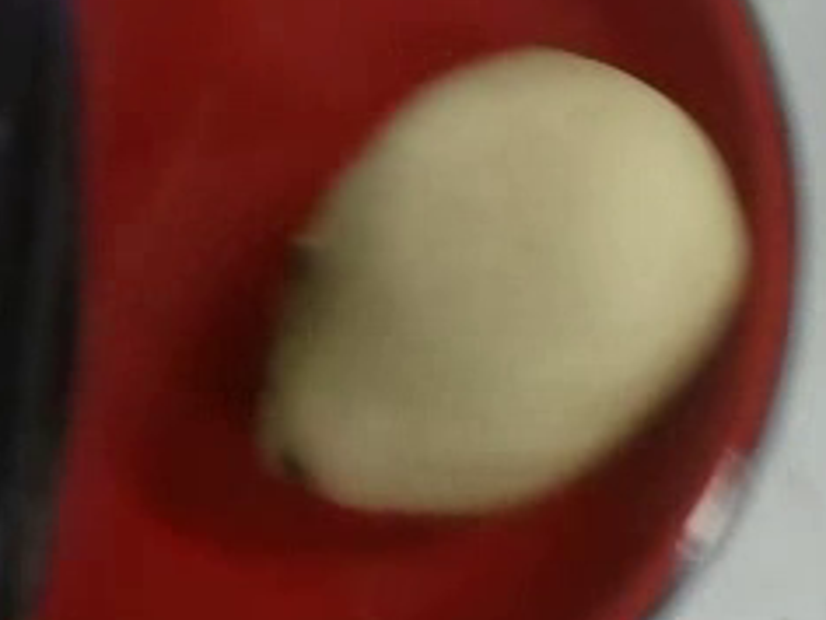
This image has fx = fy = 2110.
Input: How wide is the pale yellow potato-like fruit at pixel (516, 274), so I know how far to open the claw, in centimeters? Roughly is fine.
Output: 9 centimeters
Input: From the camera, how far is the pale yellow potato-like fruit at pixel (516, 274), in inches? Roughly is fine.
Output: 13 inches
